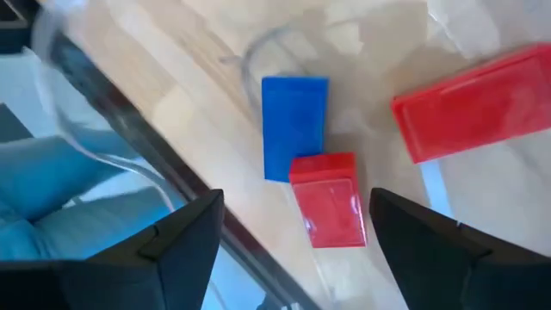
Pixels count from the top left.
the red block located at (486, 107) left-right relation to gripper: right
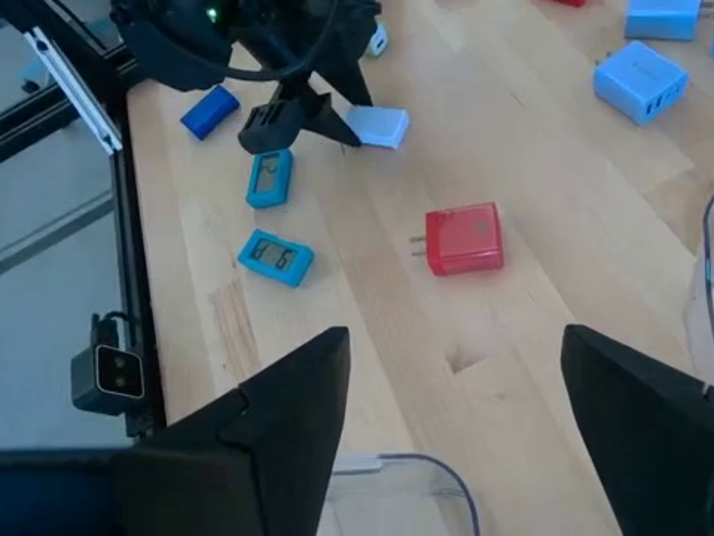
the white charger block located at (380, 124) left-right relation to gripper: left
